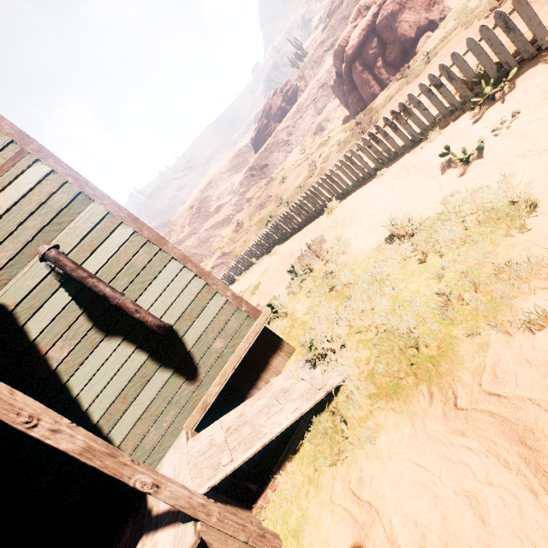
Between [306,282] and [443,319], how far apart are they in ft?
13.0

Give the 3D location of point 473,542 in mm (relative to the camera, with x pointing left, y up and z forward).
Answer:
(-1177, -1587, 1620)

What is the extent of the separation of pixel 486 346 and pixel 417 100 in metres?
6.12

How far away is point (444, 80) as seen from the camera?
24.3ft

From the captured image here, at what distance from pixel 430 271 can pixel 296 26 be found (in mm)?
100466

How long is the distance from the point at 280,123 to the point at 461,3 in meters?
33.1

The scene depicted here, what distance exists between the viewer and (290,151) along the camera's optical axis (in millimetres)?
42094

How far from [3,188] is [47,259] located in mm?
1213

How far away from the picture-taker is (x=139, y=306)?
144 inches

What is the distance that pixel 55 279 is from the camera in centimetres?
368

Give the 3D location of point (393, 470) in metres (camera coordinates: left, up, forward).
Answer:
(-0.98, -1.61, 2.24)

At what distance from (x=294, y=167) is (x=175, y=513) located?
101 feet

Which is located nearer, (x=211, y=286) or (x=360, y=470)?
(x=360, y=470)

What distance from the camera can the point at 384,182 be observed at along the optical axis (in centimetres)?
692

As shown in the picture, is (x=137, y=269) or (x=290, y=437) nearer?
(x=290, y=437)

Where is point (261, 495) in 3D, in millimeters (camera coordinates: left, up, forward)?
(141, -2509, 3105)

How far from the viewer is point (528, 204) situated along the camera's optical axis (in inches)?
108

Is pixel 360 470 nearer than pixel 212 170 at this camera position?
Yes

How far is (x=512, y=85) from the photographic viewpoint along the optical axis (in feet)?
15.9

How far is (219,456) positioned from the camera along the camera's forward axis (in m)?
3.05

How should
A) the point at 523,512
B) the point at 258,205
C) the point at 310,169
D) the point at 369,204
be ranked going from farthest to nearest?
the point at 258,205 → the point at 310,169 → the point at 369,204 → the point at 523,512

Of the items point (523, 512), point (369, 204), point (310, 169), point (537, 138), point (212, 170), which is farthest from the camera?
point (212, 170)

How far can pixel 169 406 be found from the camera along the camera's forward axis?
4.04 m
